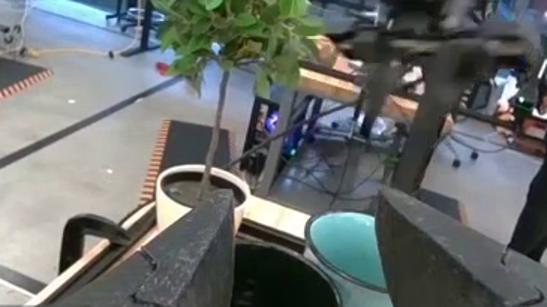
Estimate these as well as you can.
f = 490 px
The z-distance from the camera to the spot at (351, 157) is 339cm.
As the crow flies, the spot at (351, 157) to the spot at (147, 141) is 140cm.
The camera is separated from the spot at (21, 116) by 317cm.
The spot at (96, 102) and the spot at (224, 264) sit about 383cm from each other.
The camera depth at the spot at (120, 126) is 337cm.
